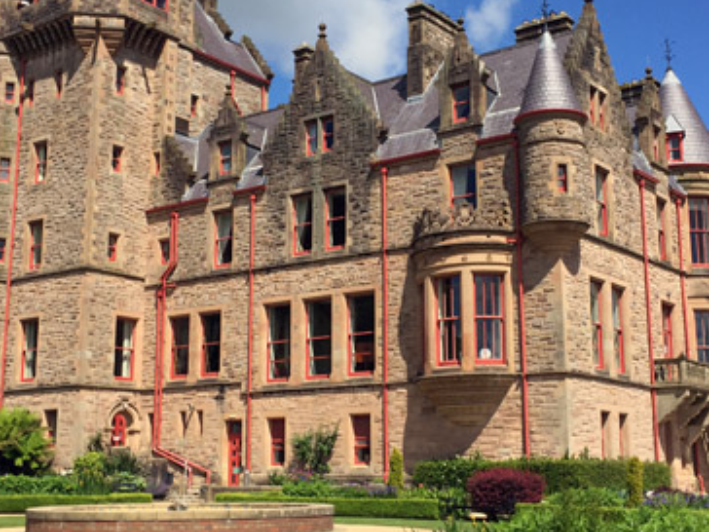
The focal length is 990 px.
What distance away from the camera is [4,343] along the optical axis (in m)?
40.1

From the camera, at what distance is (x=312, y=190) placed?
3607cm

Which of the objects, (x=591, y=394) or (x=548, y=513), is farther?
(x=591, y=394)

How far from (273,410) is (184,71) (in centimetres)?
1605

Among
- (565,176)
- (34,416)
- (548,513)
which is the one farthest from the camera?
(34,416)

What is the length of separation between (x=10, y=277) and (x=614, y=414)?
2454 centimetres

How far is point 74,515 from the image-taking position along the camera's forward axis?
19654 mm

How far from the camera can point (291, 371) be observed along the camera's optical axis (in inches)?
1404

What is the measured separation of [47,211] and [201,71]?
9529mm

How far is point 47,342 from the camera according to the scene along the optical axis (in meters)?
38.6

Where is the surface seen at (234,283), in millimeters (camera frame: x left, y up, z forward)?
(4584, -666, 37735)

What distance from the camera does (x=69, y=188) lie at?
39448 millimetres

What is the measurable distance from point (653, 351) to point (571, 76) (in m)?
10.1

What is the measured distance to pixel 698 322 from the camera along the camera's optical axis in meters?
37.7

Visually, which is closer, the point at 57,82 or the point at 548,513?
the point at 548,513

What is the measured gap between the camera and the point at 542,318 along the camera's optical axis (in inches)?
1191

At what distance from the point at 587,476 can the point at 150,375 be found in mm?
18928

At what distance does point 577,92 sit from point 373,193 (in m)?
7.71

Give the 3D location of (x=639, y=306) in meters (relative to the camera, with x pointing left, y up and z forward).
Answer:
(-9.95, -1.42, 34.40)

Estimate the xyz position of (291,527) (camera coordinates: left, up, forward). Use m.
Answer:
(1.33, -5.49, 20.86)

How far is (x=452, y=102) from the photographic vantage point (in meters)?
33.3

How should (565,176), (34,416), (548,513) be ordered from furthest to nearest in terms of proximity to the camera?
(34,416)
(565,176)
(548,513)

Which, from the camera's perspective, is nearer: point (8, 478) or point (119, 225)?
point (8, 478)
